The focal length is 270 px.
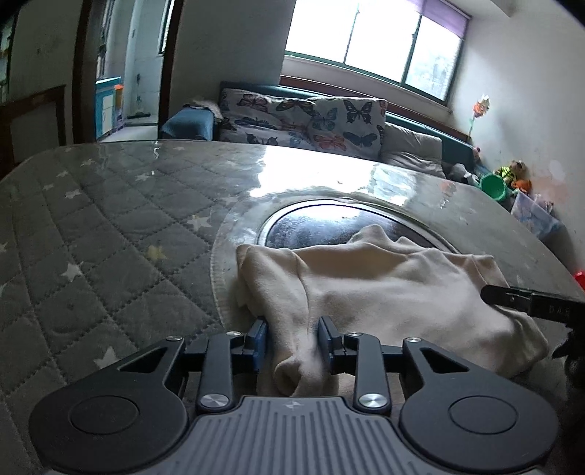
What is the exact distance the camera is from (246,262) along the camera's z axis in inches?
6.81

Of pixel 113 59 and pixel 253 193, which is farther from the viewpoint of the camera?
pixel 113 59

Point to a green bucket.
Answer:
[493,186]

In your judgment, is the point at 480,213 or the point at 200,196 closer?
the point at 200,196

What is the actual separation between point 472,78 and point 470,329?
3355mm

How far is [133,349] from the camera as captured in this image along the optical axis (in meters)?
0.142

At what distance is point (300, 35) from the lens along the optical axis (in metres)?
1.962

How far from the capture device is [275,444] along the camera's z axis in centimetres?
4.9

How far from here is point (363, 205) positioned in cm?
37.4

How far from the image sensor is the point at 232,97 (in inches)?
58.82

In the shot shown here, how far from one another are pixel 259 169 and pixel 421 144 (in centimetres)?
194.0

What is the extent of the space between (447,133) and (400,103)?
0.587 m

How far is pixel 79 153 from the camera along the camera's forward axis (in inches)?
14.09

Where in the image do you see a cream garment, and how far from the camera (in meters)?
(384, 285), 0.194 meters

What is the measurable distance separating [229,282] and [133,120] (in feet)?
13.804

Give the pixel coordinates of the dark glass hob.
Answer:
(329, 223)

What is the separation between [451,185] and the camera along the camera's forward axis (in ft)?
1.974

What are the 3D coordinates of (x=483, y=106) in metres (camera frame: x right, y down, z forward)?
(1.790, -1.431, 1.811)

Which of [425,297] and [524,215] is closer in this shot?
[425,297]

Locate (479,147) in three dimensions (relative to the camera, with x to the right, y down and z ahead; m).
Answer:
(1.915, -1.138, 2.170)

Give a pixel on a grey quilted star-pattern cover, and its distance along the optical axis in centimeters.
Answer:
[91, 226], 21.9 centimeters
